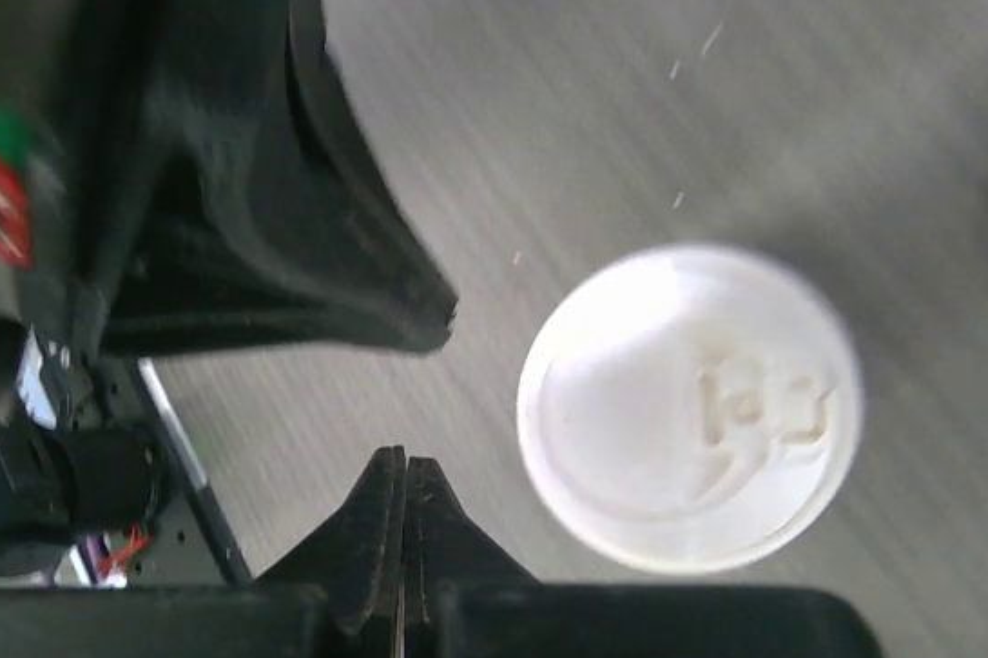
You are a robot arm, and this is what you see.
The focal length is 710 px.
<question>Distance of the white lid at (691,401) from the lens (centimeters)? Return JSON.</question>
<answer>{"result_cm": 18.7}</answer>
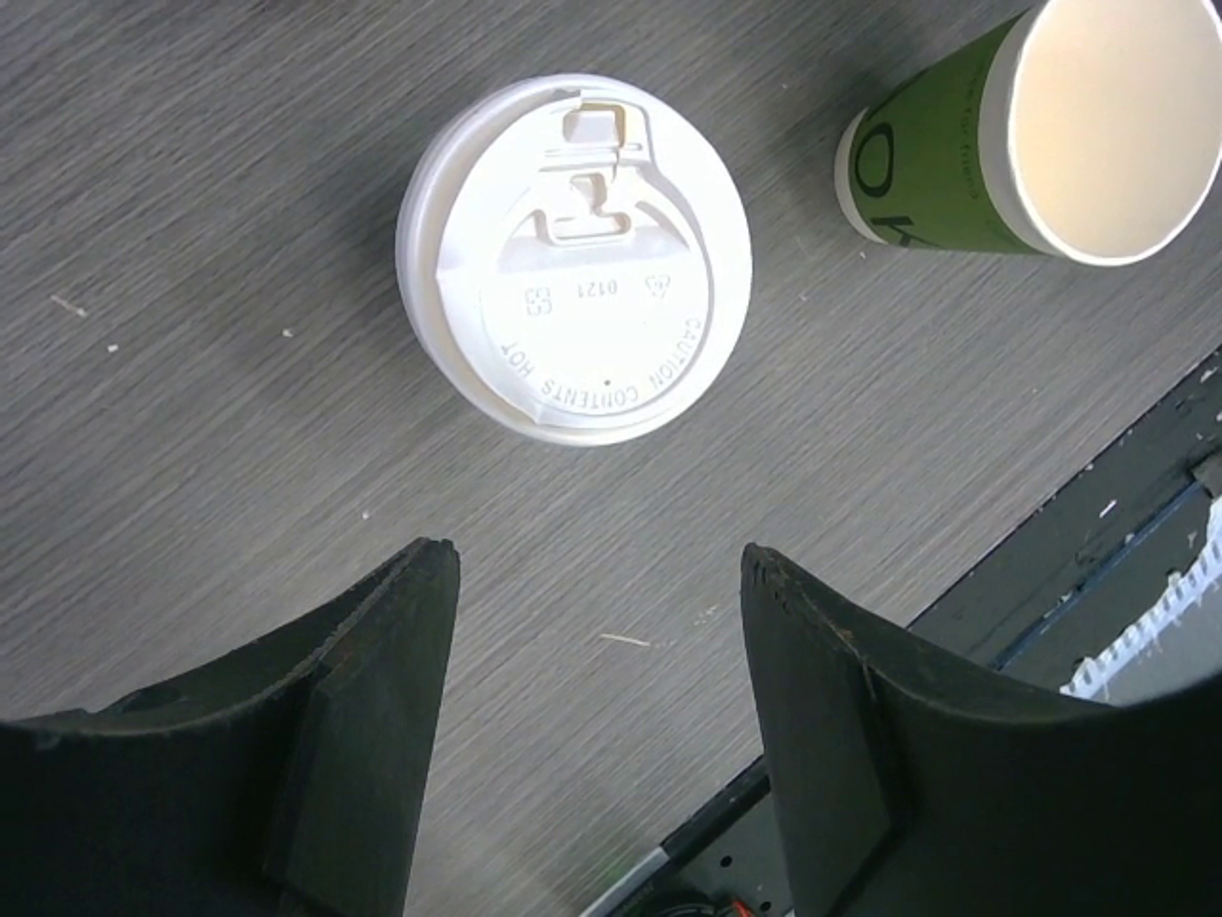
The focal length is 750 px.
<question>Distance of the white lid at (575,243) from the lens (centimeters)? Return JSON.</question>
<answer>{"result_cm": 17.8}</answer>
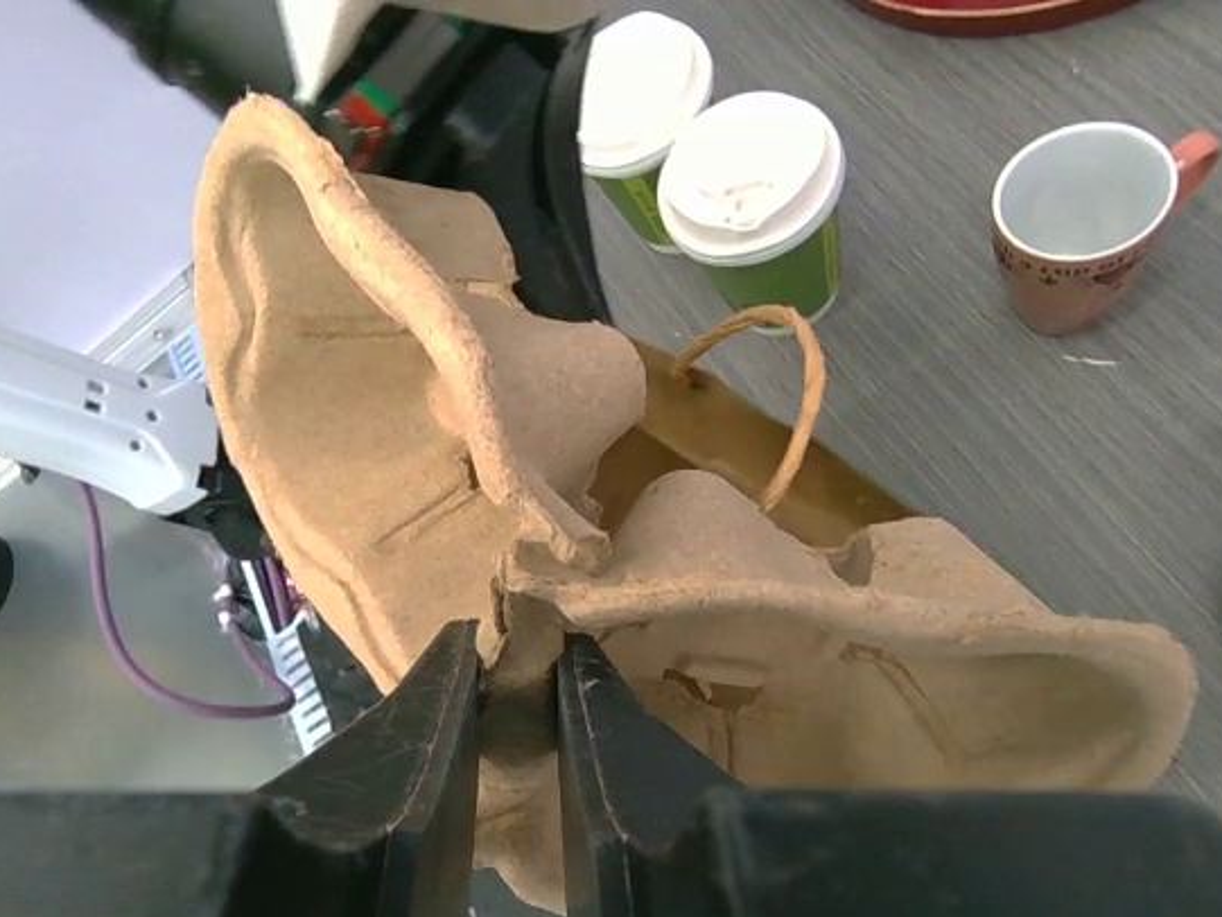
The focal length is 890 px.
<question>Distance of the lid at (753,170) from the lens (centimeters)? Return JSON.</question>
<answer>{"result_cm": 42.1}</answer>
